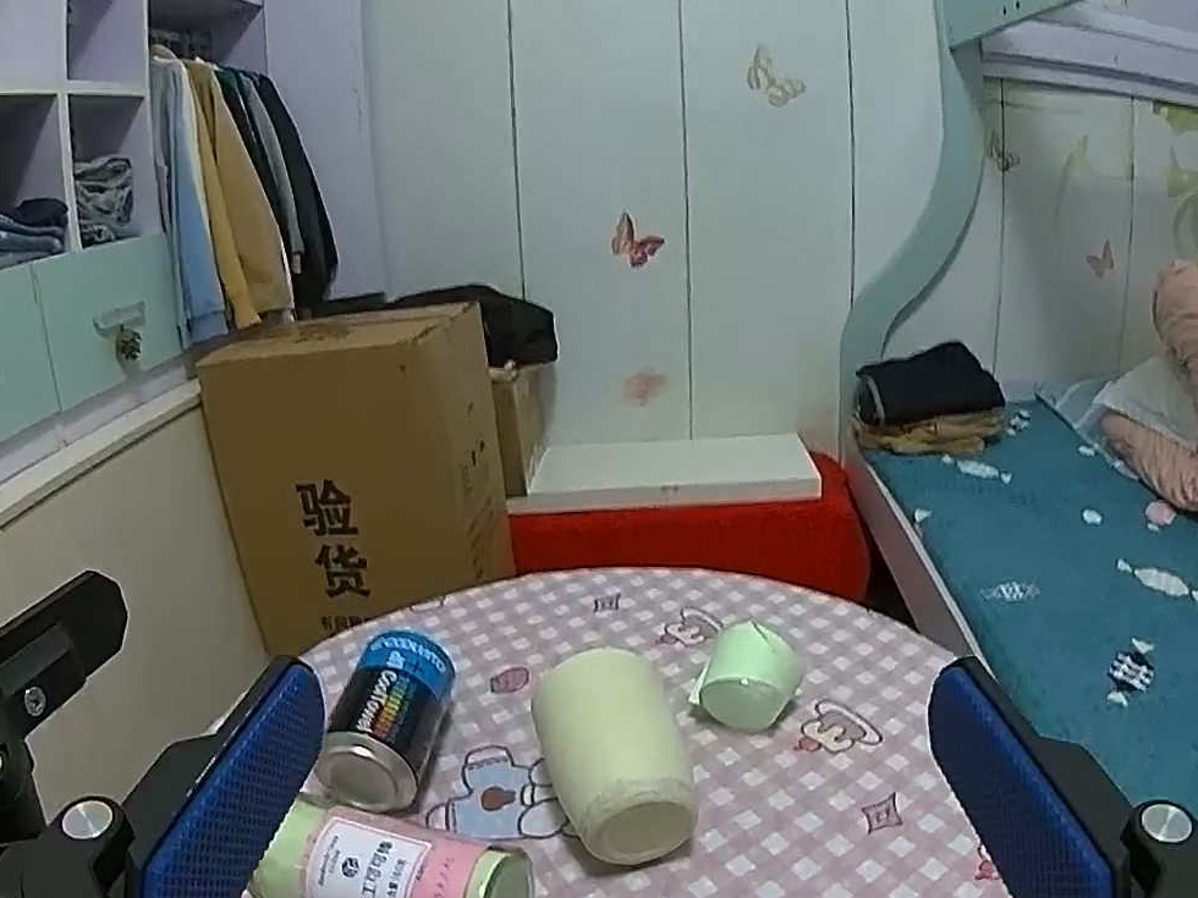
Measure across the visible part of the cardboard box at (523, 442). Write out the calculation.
True size: about 27.8 cm
Endpoints: (521, 366), (525, 492)
Size in the image = sqrt((525 - 521)^2 + (492 - 366)^2) = 126 px
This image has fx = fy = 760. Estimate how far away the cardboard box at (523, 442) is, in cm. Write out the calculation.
Depth = focal length * true size / size in the image = 760 * 27.8 / 126 = 167.7 cm
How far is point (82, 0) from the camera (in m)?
1.008
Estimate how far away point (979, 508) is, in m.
1.307
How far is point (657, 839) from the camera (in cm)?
34.4
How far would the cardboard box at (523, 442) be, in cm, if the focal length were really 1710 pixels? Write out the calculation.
Depth = focal length * true size / size in the image = 1710 * 27.8 / 126 = 377.3 cm
